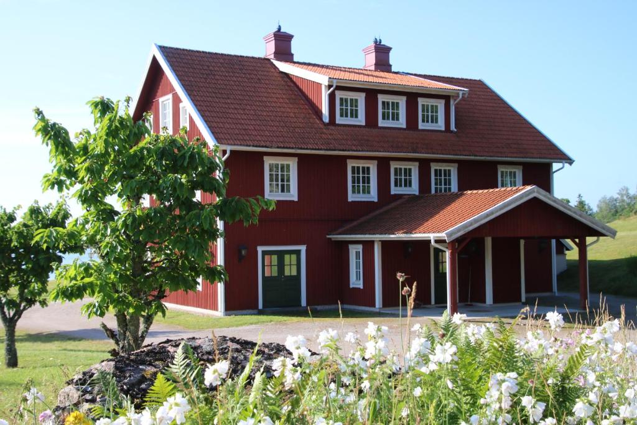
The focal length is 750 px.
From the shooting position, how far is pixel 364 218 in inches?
958

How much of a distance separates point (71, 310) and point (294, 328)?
42.7ft

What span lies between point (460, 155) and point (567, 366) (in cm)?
2150

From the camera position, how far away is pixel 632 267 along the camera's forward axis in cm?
2877

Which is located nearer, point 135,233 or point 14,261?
point 135,233

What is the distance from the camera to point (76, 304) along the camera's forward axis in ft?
99.5

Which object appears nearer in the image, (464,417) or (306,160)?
(464,417)

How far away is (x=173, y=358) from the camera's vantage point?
6977mm

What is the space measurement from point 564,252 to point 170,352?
1189 inches

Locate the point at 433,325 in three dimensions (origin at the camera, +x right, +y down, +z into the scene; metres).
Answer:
(0.77, 0.75, 5.01)

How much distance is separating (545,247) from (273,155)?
444 inches

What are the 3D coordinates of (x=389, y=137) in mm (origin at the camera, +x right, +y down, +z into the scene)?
(2384, -2520, 25391)

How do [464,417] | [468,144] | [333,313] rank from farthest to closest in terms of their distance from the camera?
1. [468,144]
2. [333,313]
3. [464,417]

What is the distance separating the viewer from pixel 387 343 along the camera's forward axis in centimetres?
414

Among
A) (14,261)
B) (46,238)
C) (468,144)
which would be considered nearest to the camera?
(46,238)

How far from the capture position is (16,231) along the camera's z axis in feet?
48.0

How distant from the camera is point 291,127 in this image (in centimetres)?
2370

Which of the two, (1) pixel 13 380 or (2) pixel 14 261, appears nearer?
(1) pixel 13 380

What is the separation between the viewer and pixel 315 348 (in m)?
12.6

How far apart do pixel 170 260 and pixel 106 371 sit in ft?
18.3

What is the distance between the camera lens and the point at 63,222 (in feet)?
49.4

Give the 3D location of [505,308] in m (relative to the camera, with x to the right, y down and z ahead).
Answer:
(5.80, 2.99, 23.34)

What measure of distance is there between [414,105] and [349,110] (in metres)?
2.72
